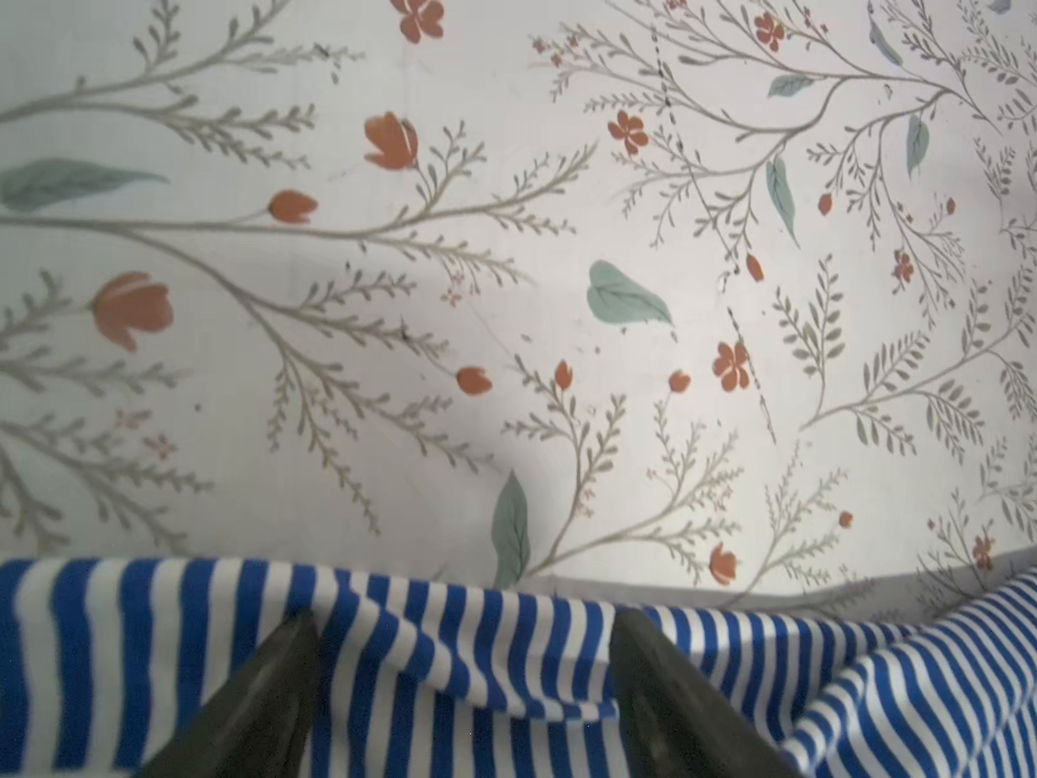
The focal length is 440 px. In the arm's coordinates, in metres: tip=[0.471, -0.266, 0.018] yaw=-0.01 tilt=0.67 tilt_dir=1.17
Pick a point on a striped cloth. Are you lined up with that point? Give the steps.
Striped cloth: at (86, 659)
Where the gripper would land if lowered vertically: (456, 619)
Gap right in the image ~ -0.074 m
Gap up in the image ~ 0.000 m
Image right, in the arm's axes = (cos(yaw), sin(yaw)) = (cos(-0.01), sin(-0.01)) = (1.000, -0.010)
Image up, in the arm's axes = (-sin(yaw), cos(yaw)) = (0.010, 1.000)
Move = gap right * image right + gap up * image up = -0.074 * (1.000, -0.010) + 0.000 * (0.010, 1.000) = (-0.074, 0.001) m
Goal = tip + move = (0.471, -0.266) + (-0.074, 0.001) = (0.397, -0.265) m
Length of the move = sqrt((-0.074)**2 + 0.001**2) = 0.074 m
Lined up (within 0.02 m)? 0.074 >= 0.02, so no
